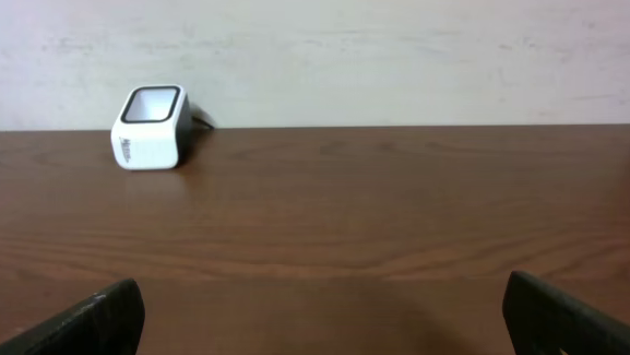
### Seen from the camera, which is farther off, pixel (x=628, y=156) or pixel (x=349, y=253)?
A: pixel (x=628, y=156)
B: pixel (x=349, y=253)
A

### What's the distance between pixel (x=523, y=24) and pixel (x=274, y=95)?
A: 15.6 inches
B: 7.2 inches
A

### Pixel (x=605, y=86): more than 30 inches from the lens or not?
A: Yes
B: No
B

### What's the camera's distance to pixel (x=274, y=95)?
A: 172.9 inches
B: 88.5 inches
C: 45.3 inches
D: 23.2 inches
D

### How far is pixel (x=264, y=83) from where the picture was taken?
A: 7.3 inches
B: 12.9 inches
C: 4.1 inches
D: 22.8 inches
D

### the depth at pixel (x=523, y=24)?
A: 3.0 inches
B: 5.7 inches
C: 20.7 inches
D: 10.9 inches
C

### camera to pixel (x=507, y=49) distance pls
A: 21.4 inches
B: 14.3 inches
A

### What's the distance between pixel (x=507, y=49) and pixel (x=264, y=83)?
A: 15.1 inches
B: 8.9 inches
C: 25.4 inches
A

